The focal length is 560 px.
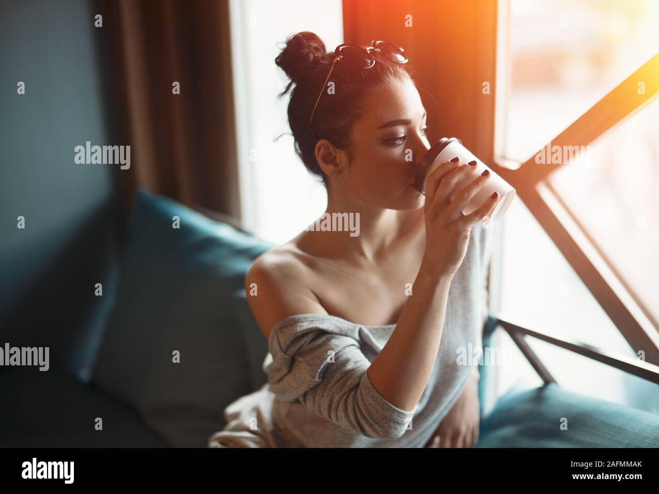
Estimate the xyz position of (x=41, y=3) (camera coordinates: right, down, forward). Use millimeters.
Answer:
(-471, -398, 912)

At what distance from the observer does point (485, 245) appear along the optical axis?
2.50 ft

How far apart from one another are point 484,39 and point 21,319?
2.76 ft

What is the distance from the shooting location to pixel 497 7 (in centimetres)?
66

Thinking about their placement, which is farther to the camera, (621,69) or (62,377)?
(62,377)

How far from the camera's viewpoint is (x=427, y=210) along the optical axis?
0.59 m

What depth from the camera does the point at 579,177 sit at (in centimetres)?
69

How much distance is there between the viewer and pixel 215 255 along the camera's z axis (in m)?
1.13

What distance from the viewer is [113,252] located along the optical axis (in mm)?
1161

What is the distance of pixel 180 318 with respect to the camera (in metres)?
1.10

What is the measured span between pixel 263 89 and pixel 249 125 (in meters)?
0.10

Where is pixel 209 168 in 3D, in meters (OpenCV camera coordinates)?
(-0.22, -0.14, 1.00)

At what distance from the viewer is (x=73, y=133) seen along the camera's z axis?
3.12 ft

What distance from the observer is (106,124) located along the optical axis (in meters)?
0.99

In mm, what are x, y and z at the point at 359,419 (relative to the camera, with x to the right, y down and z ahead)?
(35, 199, 641)

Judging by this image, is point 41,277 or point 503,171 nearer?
point 503,171

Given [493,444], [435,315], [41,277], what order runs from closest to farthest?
[435,315] → [493,444] → [41,277]

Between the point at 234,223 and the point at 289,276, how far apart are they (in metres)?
0.50

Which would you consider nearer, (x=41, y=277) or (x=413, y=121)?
(x=413, y=121)

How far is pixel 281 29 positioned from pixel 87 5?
41 cm

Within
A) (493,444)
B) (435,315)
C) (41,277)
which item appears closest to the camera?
(435,315)

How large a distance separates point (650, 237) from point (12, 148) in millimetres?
968

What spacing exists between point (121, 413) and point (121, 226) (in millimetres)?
391
